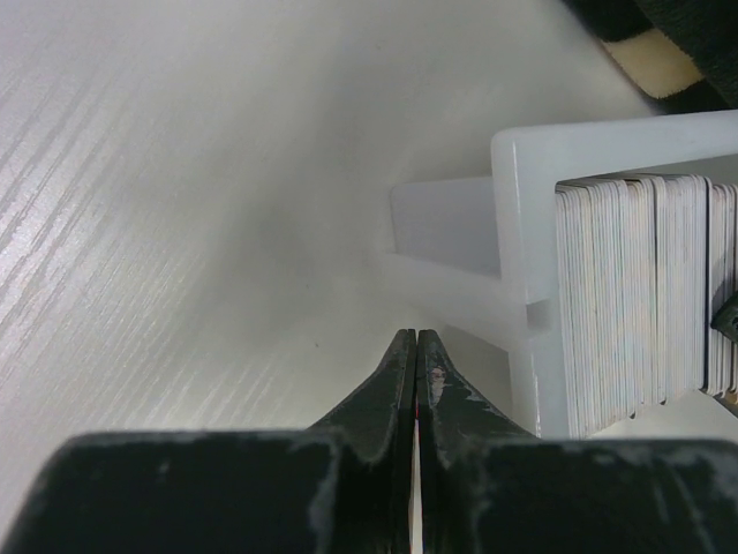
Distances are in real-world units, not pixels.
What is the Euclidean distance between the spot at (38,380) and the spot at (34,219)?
4.0 cm or so.
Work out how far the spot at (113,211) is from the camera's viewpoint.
The spot at (113,211) sits about 13.4 cm away.
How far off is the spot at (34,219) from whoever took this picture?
Maybe 12.9 cm.
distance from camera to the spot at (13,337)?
Close to 13.0 cm.
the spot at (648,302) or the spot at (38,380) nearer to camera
The spot at (648,302) is nearer the lens.
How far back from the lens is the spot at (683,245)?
About 10.6 cm from the camera.
